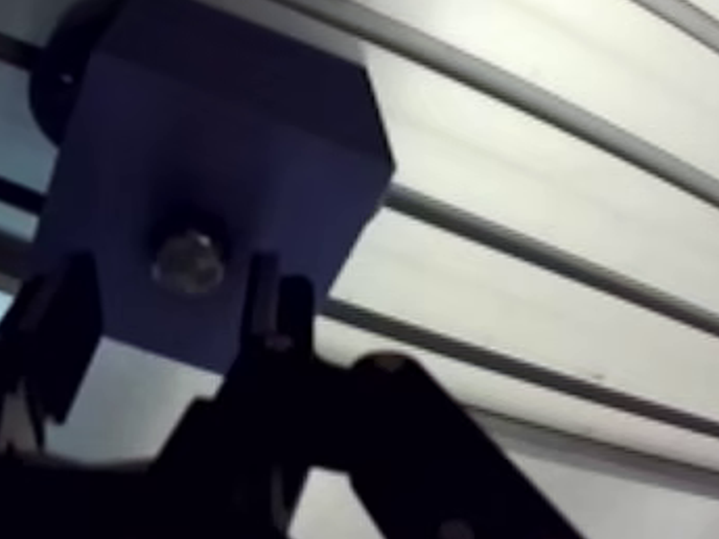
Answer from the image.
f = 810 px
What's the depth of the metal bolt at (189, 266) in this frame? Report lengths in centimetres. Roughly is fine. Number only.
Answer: 19
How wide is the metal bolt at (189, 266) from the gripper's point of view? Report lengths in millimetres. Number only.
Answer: 17
